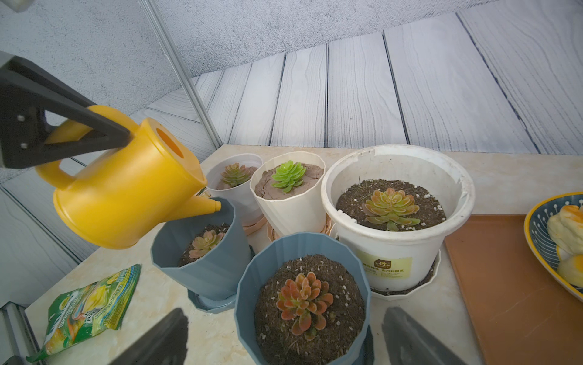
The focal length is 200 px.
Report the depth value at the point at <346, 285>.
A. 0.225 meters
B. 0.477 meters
A
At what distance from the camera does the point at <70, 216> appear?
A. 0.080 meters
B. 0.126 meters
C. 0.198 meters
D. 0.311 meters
C
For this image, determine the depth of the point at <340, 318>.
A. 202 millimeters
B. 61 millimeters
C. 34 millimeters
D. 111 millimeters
A
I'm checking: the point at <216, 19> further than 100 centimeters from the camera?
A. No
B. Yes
A
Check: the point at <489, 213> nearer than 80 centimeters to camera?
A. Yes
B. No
A
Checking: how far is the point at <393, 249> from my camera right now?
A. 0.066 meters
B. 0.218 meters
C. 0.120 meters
B
